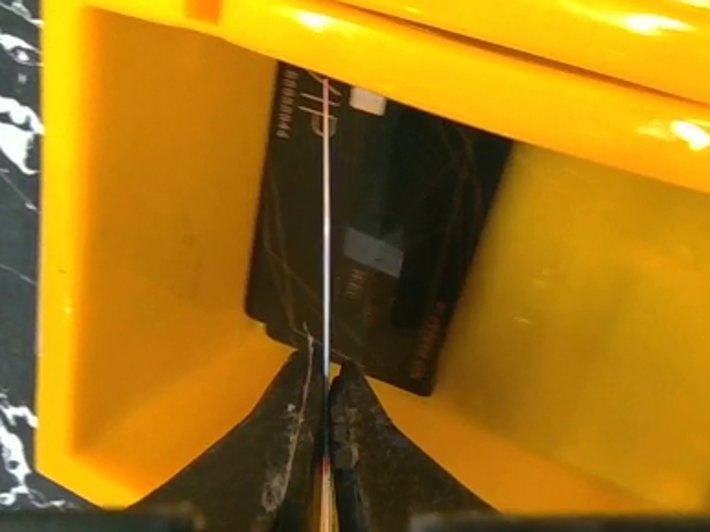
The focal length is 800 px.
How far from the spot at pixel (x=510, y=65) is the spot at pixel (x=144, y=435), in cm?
My estimate is 12.8 centimetres.

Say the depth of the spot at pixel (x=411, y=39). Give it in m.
0.111 metres.

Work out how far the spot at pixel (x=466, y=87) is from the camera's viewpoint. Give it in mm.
Roughly 110 millimetres.

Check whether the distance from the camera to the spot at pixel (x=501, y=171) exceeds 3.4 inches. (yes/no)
Yes

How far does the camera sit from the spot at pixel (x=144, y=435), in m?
0.189 metres.

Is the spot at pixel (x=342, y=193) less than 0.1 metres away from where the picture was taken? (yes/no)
No

